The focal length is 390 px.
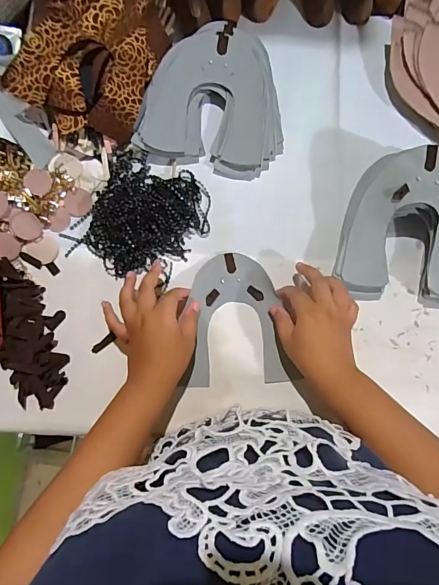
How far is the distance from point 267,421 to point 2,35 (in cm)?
58.2

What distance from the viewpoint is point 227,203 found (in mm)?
512

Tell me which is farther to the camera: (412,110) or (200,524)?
(412,110)

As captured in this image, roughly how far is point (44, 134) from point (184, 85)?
19.2 cm

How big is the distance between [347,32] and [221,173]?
0.920 ft

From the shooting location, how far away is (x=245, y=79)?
51.0cm

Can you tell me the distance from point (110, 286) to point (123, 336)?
0.271 ft

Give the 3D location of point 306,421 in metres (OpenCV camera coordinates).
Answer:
(0.070, 0.104, 0.312)

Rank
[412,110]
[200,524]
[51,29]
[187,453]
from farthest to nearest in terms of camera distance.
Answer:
[412,110] → [51,29] → [187,453] → [200,524]

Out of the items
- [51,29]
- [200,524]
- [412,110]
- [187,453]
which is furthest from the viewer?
[412,110]

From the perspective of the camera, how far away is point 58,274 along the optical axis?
494mm

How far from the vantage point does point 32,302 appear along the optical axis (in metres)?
0.482

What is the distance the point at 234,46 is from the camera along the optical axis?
0.514m

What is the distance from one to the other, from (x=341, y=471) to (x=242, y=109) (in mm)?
440

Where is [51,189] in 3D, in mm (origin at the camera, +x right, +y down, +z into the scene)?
(-215, -133, 497)

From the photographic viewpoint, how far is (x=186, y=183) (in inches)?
19.84

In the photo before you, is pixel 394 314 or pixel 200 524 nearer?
pixel 200 524

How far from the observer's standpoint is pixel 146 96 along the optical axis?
0.499 metres

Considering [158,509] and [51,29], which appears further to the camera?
[51,29]

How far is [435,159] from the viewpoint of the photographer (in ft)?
1.413

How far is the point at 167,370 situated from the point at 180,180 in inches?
9.80

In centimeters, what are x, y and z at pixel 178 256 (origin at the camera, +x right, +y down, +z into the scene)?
(-5.2, -4.6, 49.4)

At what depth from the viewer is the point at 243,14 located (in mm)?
555
